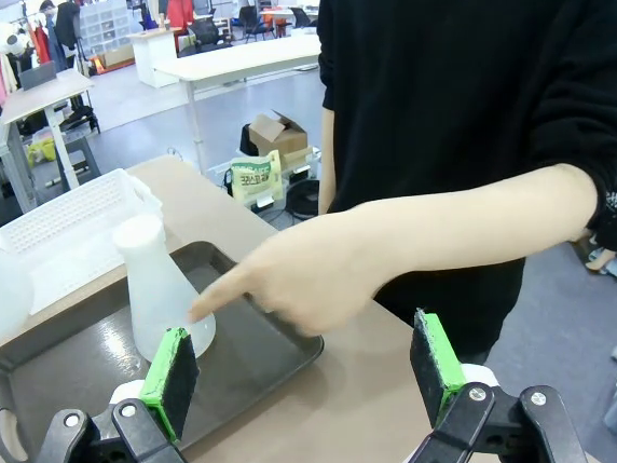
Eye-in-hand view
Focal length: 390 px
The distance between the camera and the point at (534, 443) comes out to 7.5 cm.
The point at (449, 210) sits 26.9 cm from the camera.
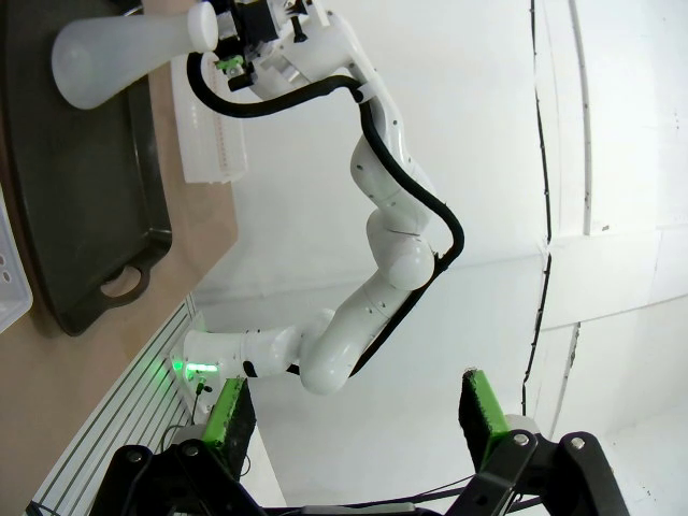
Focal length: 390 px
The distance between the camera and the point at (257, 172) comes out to 159.3 cm.
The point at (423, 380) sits 182.5 cm from the camera.
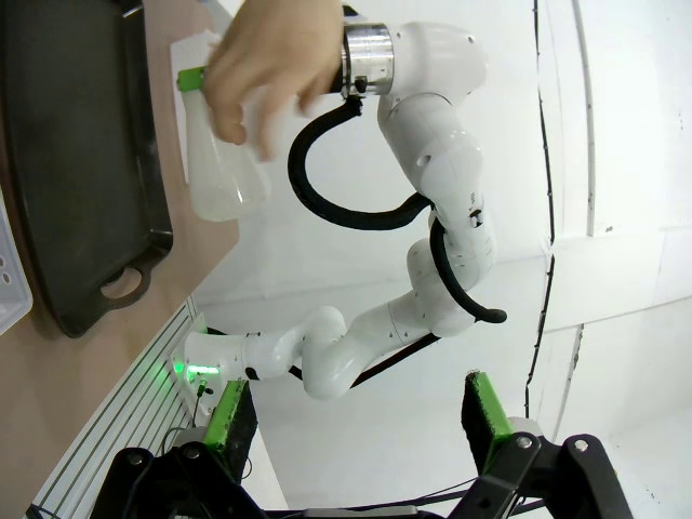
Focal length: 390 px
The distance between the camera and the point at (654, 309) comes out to 175.9 cm.
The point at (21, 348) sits 24.3 cm from the camera.
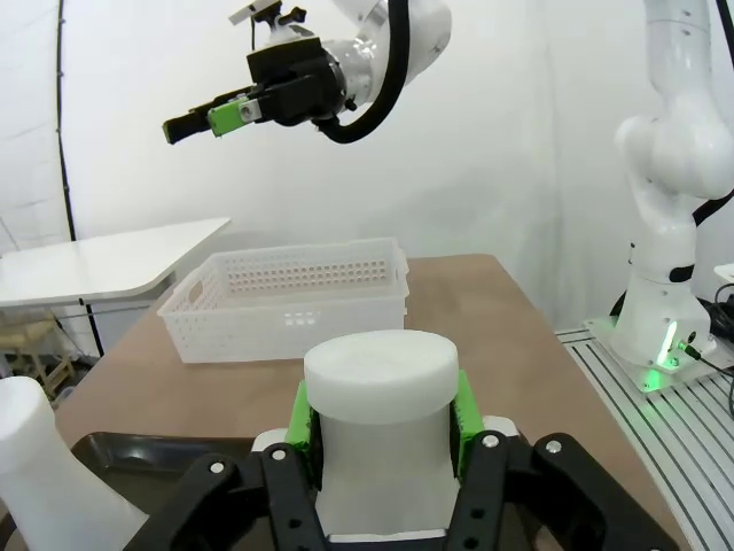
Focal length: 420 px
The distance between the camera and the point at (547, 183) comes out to 133.8 cm.
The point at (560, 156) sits 129.8 cm from the camera.
